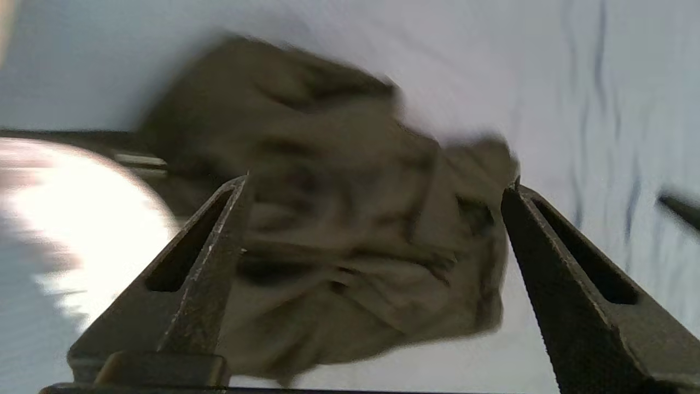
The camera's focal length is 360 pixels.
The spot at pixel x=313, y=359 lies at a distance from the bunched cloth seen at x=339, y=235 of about 0.105 metres.
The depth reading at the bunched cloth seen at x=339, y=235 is 0.257 metres.
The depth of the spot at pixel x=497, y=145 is 0.353 metres.
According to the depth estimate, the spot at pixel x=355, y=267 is 0.273 metres from the camera.
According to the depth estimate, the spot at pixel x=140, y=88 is 0.238 metres from the camera.
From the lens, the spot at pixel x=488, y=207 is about 0.331 metres away.
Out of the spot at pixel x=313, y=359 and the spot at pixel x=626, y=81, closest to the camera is the spot at pixel x=313, y=359.
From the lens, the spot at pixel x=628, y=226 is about 0.459 metres away.
